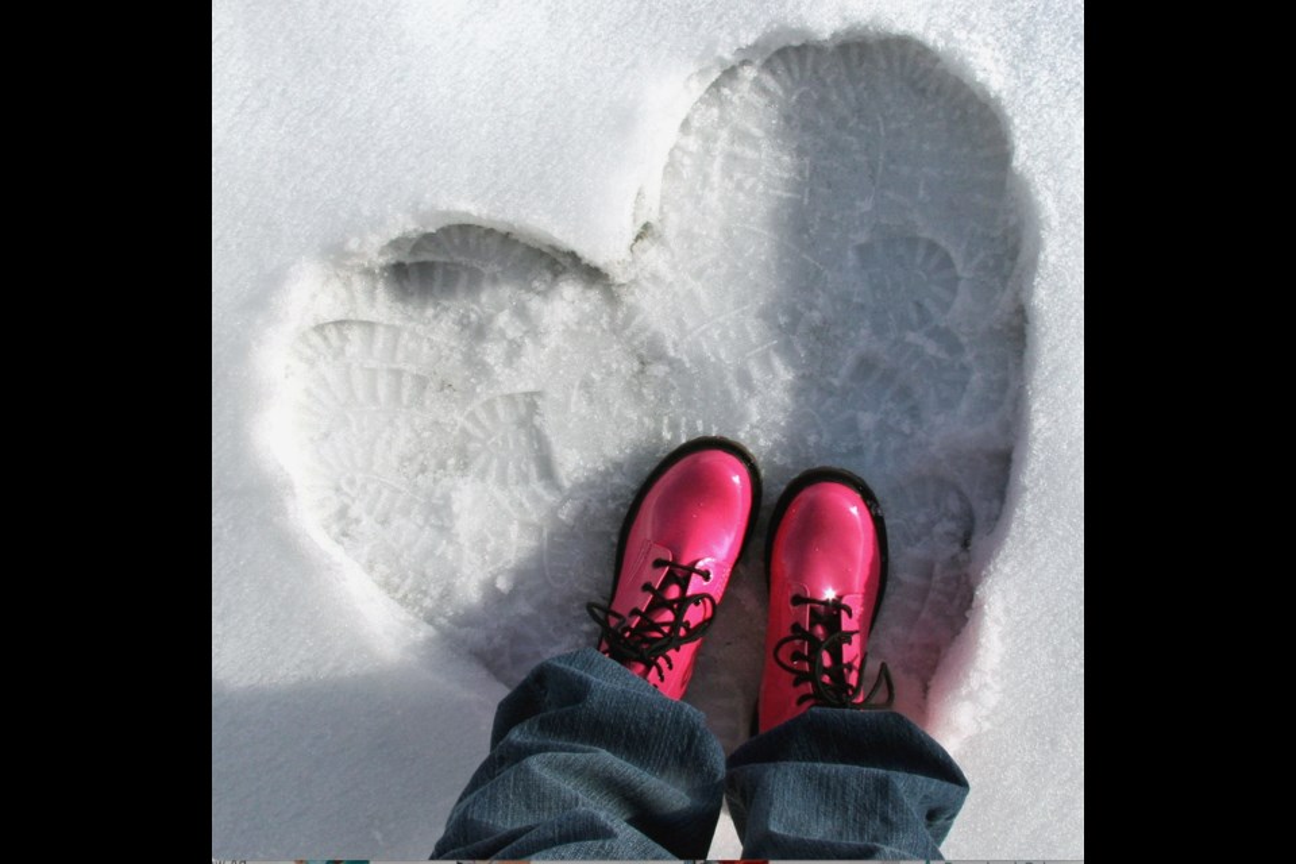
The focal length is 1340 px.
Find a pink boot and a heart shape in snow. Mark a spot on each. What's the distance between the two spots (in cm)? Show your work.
Pink boot: at (677, 559), depth ≈ 99.1 cm
Heart shape in snow: at (705, 336), depth ≈ 100.9 cm
Difference in the image plane ≈ 16.7 cm
Depth difference = 100.9 - 99.1 = 1.8 cm
Straight-line distance = √(difference in the image plane² + depth difference²) = √(16.7² + 1.8²) = 16.8 cm
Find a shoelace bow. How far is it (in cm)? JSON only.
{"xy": [654, 631], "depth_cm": 97.1}
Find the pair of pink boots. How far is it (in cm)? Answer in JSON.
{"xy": [797, 564], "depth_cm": 99.7}
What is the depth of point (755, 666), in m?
1.017
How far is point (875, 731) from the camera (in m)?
0.820
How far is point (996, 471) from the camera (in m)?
0.998
